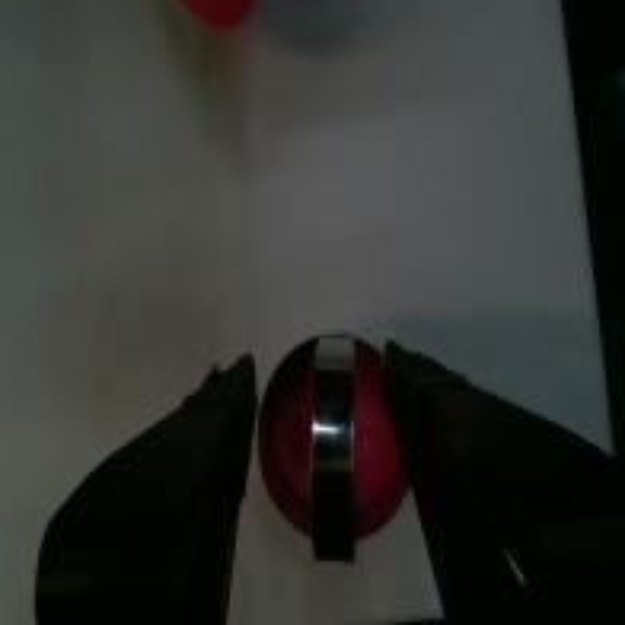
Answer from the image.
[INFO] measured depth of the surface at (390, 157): 19 cm
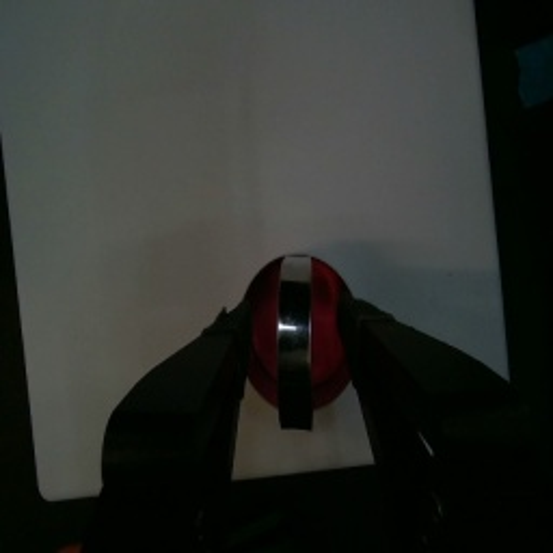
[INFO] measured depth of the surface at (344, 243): 17 cm
